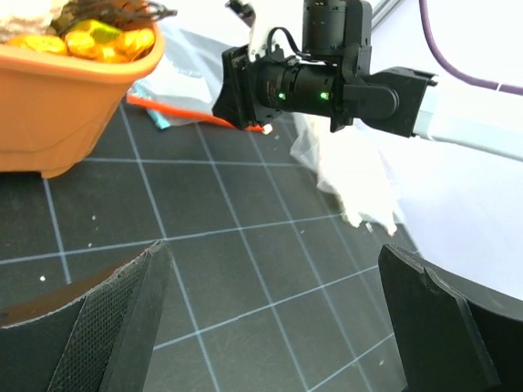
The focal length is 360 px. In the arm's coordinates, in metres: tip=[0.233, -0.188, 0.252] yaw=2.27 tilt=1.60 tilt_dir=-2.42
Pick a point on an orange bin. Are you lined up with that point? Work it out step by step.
Orange bin: at (55, 103)
Spot straight below the gripper: (104, 387)
Gap right in the picture ≈ -0.118 m
Gap up in the picture ≈ 0.141 m
Picture right, in the arm's axes = (cos(yaw), sin(yaw)) = (cos(2.27), sin(2.27)) = (-0.644, 0.765)
Picture up, in the arm's axes = (-sin(yaw), cos(yaw)) = (-0.765, -0.644)
Move = gap right · picture right + gap up · picture up = -0.118 · (-0.644, 0.765) + 0.141 · (-0.765, -0.644) = (-0.032, -0.181) m
Goal = tip + move = (0.233, -0.188) + (-0.032, -0.181) = (0.201, -0.369) m
Distance to move = √((-0.032)² + (-0.181)²) = 0.184 m
Lined up (within 0.02 m)? 0.184 ≥ 0.02, so no
